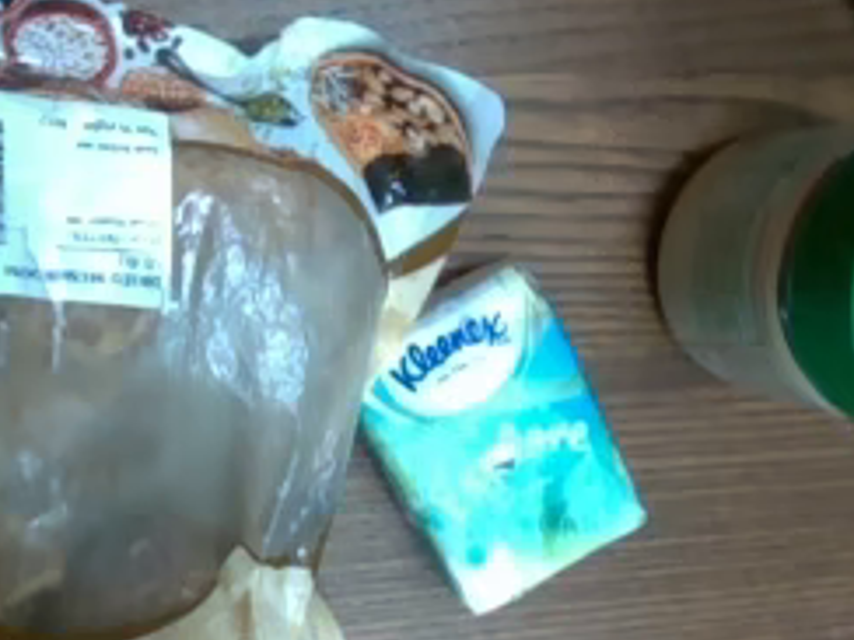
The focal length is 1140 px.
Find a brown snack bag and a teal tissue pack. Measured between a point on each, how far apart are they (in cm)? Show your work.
Brown snack bag: pixel (131, 211), depth ≈ 22.0 cm
Teal tissue pack: pixel (481, 417), depth ≈ 27.4 cm
Gap in the image plane ≈ 8.3 cm
Depth gap = 27.4 - 22.0 = 5.4 cm
Distance = √(gap in the image plane² + depth gap²) = √(8.3² + 5.4²) = 9.9 cm
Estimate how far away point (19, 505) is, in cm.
25.8
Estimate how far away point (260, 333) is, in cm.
24.1
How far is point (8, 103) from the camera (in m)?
0.210
